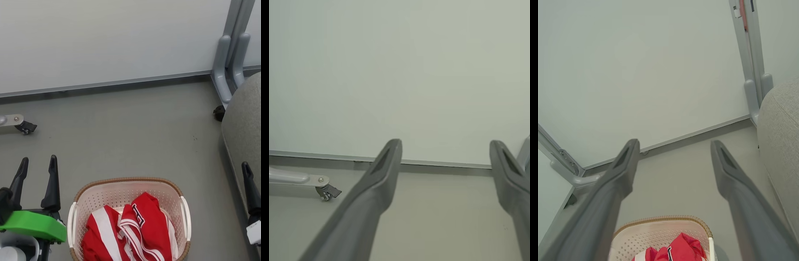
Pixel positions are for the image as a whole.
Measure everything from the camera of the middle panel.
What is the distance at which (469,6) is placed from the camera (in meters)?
0.586

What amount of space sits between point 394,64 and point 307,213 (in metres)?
0.515

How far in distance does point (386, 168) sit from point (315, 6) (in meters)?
0.636

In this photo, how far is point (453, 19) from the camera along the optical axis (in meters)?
0.603

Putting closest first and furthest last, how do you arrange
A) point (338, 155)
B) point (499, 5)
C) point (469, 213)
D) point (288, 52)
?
1. point (499, 5)
2. point (288, 52)
3. point (469, 213)
4. point (338, 155)

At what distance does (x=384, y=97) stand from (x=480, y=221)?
0.526 meters

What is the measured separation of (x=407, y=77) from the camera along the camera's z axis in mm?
683

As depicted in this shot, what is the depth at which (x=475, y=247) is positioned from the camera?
24.51 inches

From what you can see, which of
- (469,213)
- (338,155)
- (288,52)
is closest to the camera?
(288,52)

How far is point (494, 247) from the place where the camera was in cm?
62.5

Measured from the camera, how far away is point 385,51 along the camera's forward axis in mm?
648

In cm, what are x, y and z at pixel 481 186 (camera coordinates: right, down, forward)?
(33.8, 23.1, 85.6)

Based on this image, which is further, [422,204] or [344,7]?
[422,204]

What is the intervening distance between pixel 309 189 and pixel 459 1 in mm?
739

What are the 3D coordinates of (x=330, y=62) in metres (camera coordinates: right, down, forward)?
(-0.191, -0.191, 0.664)

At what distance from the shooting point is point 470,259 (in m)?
0.591

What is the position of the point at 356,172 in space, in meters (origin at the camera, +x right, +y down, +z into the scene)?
(-0.160, 0.161, 0.865)

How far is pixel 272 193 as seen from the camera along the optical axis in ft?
2.467

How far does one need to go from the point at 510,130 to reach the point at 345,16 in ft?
2.157

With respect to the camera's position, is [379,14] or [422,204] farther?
[422,204]

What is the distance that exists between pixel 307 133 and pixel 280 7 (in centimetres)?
36.6

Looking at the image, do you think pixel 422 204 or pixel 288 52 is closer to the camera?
pixel 288 52

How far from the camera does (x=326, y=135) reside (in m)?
0.779
